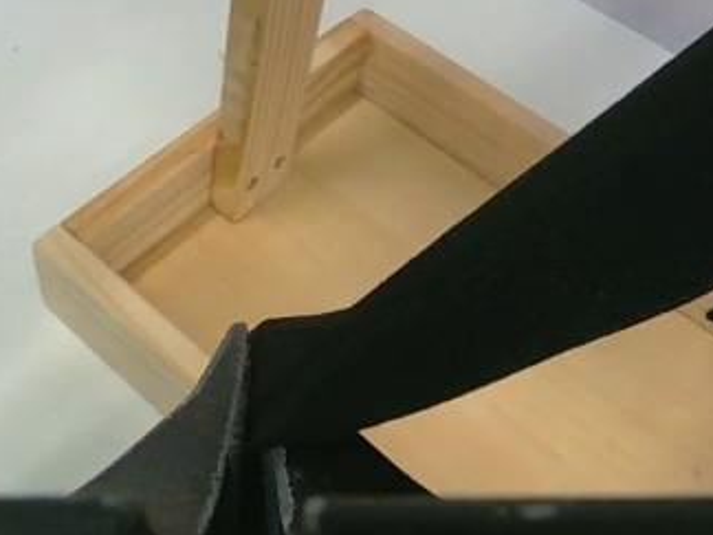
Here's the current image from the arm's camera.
the spot at <397, 351> camera depth	96 millimetres
direct distance the spot at <306, 135>–the spot at <163, 212>	107 millimetres
far object the spot at <432, 3> vs the spot at <185, 463>	the spot at <432, 3>
the spot at <306, 135> observed depth	477 millimetres
d_depth(the spot at <432, 23>, the spot at <163, 212>)	162 millimetres
distance camera to the spot at <634, 38>	598 millimetres
